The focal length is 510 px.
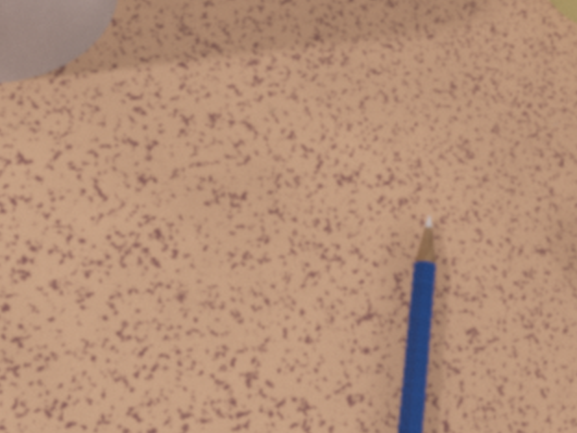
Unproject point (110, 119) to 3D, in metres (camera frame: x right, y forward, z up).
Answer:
(-0.052, 0.164, 0.029)

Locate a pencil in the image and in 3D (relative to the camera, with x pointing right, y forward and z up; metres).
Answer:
(409, 428), at (0.035, 0.139, -0.061)

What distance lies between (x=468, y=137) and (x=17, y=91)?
0.149m

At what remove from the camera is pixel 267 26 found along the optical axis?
188 mm

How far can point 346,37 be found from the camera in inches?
7.65

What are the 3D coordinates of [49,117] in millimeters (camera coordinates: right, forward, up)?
(-68, 160, 28)

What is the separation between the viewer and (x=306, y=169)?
0.171m

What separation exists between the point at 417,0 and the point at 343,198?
0.097 metres

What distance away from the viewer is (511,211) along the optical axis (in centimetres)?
18.2

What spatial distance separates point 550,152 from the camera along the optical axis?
197 mm

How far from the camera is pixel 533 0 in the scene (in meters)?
0.226

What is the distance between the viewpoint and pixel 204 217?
158 millimetres

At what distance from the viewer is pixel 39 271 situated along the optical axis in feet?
0.473
